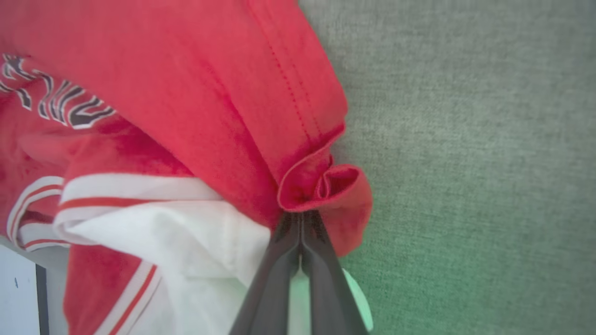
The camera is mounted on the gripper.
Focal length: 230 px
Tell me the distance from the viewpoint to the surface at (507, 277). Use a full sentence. From the lens, the surface at (507, 277) is about 8.0 cm away.
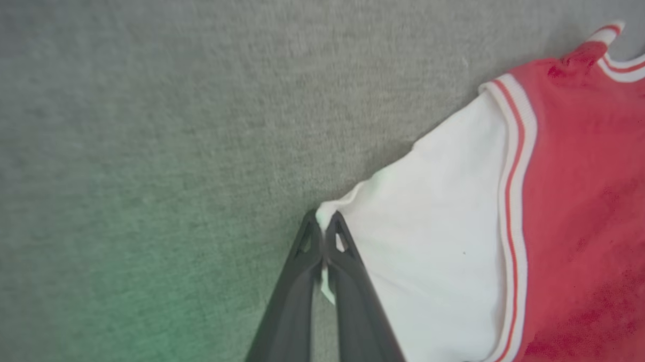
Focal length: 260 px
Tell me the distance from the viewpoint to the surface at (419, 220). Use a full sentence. From the lens, the surface at (419, 220) is about 10.8 cm away.
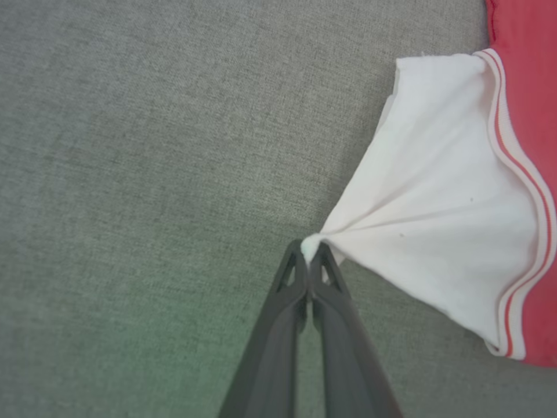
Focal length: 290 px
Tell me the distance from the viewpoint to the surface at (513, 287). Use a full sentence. From the lens, the surface at (513, 287) is about 11.6 cm away.
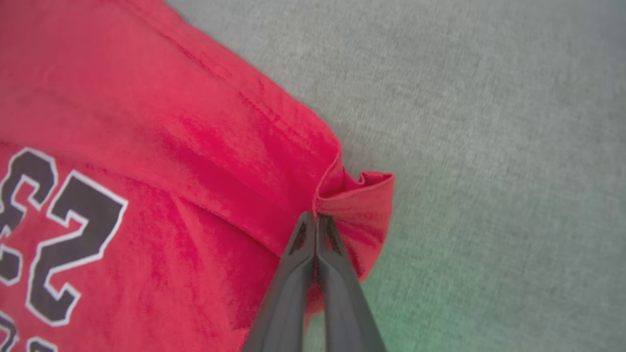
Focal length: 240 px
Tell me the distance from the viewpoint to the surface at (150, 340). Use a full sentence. From the lens, the surface at (150, 340) is about 10.5 cm away.
